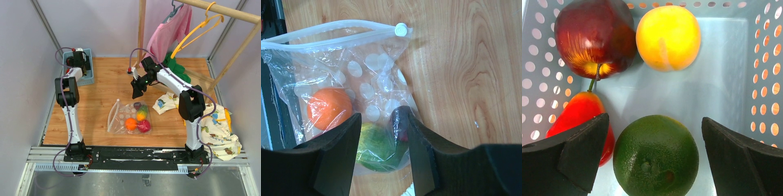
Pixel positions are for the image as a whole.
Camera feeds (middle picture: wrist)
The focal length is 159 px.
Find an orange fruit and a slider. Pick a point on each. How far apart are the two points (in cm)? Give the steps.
Orange fruit: pixel (329, 108), depth: about 25.2 cm
Slider: pixel (400, 29), depth: about 20.3 cm
Gap in the image plane: about 15.2 cm
Depth gap = 25.2 - 20.3 = 4.9 cm
Straight-line distance = sqrt(gap in the image plane^2 + depth gap^2) = sqrt(15.2^2 + 4.9^2) = 16.0 cm
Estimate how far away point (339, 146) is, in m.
0.087
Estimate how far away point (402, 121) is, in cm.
21.8
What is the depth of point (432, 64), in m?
0.237
